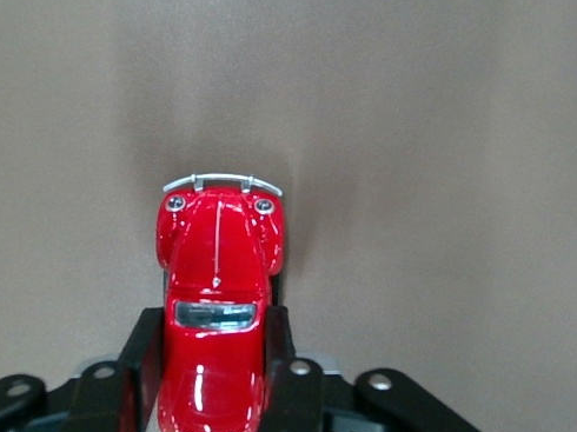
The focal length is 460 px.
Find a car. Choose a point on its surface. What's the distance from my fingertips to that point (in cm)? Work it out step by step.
Where the fingertips would meet: pixel (215, 332), depth ≈ 16.4 cm
Car: pixel (220, 220), depth ≈ 14.8 cm
Ahead = object depth - fingertip depth = 14.8 - 16.4 = -1.6 cm
Right of the fingertips ≈ 0.3 cm
Down from the fingertips ≈ -4.3 cm
Distance = sqrt(ahead^2 + right^2 + down^2) = sqrt((-1.6)^2 + 0.3^2 + (-4.3)^2) = 4.6 cm
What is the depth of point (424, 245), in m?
0.173
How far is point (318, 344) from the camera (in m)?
0.181
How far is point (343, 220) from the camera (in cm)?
17.3
